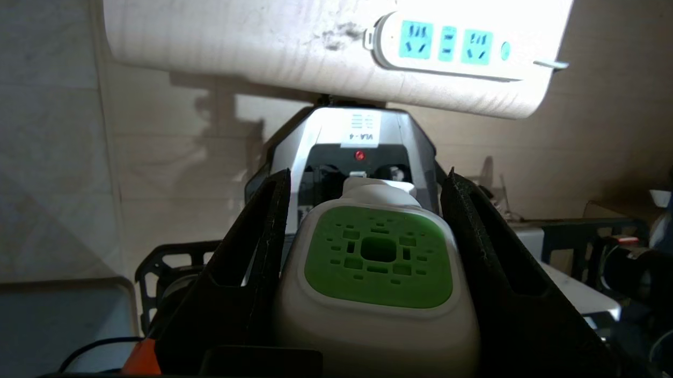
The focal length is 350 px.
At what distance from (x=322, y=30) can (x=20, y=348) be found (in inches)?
44.78

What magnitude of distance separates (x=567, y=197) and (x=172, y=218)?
1455mm

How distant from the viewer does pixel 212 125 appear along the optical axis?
3.428ft

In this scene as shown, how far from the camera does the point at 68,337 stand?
95.4 cm

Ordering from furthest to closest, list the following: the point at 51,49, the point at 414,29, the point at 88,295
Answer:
the point at 88,295
the point at 51,49
the point at 414,29

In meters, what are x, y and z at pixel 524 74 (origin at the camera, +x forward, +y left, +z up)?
(0.368, -0.198, 0.121)

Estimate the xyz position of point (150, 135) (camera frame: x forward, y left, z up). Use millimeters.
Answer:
(1023, 548, 158)

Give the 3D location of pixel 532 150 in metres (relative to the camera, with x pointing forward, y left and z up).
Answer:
(1.265, -0.712, 0.140)

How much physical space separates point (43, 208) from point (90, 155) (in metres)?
0.23

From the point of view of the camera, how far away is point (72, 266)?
110.2 cm

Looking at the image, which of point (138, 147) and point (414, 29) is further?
point (138, 147)

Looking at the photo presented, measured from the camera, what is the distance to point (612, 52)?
3.933 feet

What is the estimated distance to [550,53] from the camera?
398 mm

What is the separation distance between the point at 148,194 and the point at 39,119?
342mm

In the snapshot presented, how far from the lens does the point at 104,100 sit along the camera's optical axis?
3.196ft

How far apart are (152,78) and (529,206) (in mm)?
1369

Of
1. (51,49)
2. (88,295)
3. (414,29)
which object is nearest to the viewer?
(414,29)

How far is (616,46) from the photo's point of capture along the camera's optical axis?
3.918 feet

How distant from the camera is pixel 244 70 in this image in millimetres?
350

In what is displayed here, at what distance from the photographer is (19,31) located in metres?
0.89

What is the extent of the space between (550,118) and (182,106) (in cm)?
123.4

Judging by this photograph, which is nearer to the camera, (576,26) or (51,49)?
(51,49)

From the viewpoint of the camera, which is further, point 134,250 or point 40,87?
point 134,250
